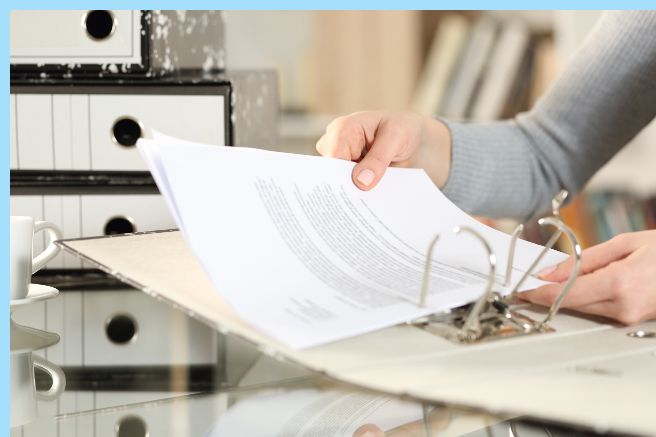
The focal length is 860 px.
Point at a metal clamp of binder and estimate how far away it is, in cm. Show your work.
Pixel: (491, 301)
Edges: (442, 335), (573, 234)
Size in pixels = √((573 − 442)² + (335 − 234)²) = 165 px
True size ≈ 10.5 cm
Distance = focal length × true size ÷ size in pixels = 860 × 10.5 ÷ 165 = 54.7 cm
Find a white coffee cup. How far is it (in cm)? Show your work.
Pixel: (25, 252)
Edges: (14, 299), (33, 217)
Size in pixels = √((33 − 14)² + (299 − 217)²) = 84 px
True size ≈ 6.4 cm
Distance = focal length × true size ÷ size in pixels = 860 × 6.4 ÷ 84 = 65.5 cm
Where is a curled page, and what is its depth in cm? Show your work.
Pixel: (323, 239)
Edges: (165, 197), (542, 282)
Size in pixels = √((542 − 165)² + (282 − 197)²) = 386 px
True size ≈ 25.7 cm
Distance = focal length × true size ÷ size in pixels = 860 × 25.7 ÷ 386 = 57.3 cm
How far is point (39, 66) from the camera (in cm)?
84.1
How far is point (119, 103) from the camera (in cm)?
84.6
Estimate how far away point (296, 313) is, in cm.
50.7
